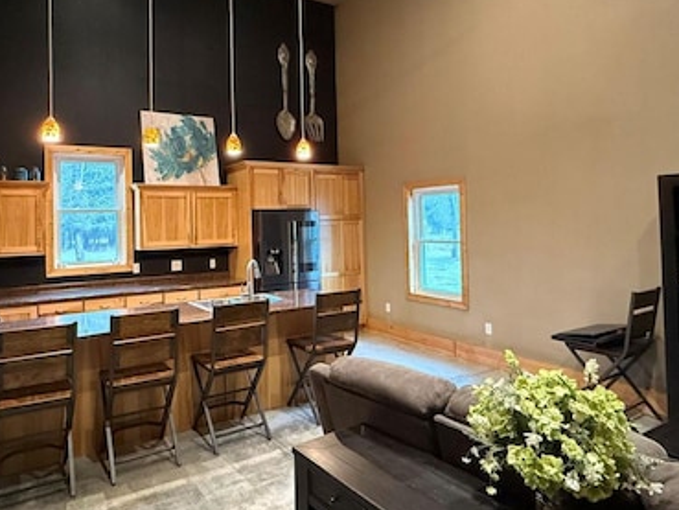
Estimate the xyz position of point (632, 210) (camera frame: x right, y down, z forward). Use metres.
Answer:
(2.45, -0.41, 4.52)

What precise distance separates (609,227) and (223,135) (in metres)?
4.53

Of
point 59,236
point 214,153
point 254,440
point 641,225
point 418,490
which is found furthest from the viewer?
point 214,153

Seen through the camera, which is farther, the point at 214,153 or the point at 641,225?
the point at 214,153

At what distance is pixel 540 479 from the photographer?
128 centimetres

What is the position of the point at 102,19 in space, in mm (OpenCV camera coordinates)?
(-2871, -2842, 5476)

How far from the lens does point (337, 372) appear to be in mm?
2279

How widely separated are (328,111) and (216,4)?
87.6 inches

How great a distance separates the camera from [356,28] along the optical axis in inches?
280

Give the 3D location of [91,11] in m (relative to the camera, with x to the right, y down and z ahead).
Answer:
(-2.97, -2.90, 5.40)

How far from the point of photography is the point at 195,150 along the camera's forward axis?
6165 millimetres

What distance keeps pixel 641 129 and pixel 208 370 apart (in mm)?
4021

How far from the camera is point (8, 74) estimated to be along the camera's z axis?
4941 millimetres

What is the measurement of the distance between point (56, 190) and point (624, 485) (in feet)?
18.6

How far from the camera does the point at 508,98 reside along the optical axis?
209 inches

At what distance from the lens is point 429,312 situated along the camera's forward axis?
6446 millimetres

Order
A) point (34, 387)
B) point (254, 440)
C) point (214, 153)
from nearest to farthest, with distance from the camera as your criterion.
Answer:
point (34, 387) → point (254, 440) → point (214, 153)

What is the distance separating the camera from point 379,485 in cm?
167

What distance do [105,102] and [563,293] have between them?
5.41 m

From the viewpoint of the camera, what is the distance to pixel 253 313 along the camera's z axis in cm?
356

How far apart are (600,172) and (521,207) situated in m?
0.84

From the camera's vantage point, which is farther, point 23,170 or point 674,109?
point 23,170

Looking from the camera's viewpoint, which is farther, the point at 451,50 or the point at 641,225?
the point at 451,50
